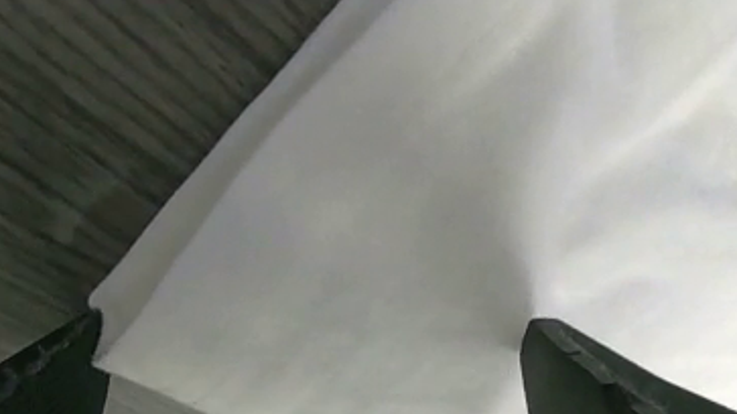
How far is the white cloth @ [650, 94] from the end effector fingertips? 3.2 inches
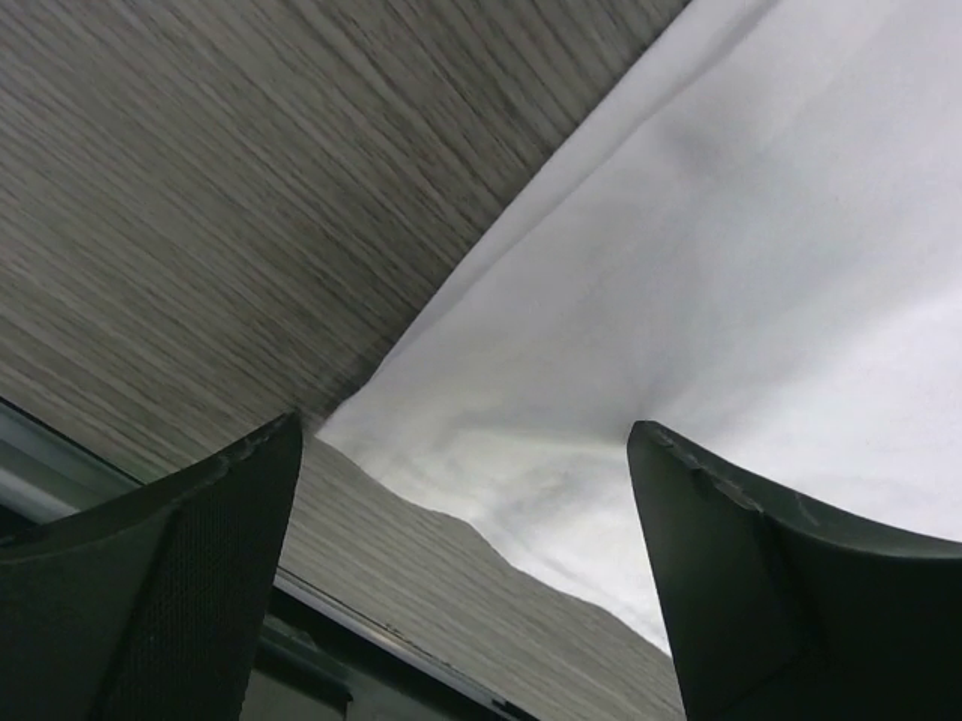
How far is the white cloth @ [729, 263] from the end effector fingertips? 2.9 inches
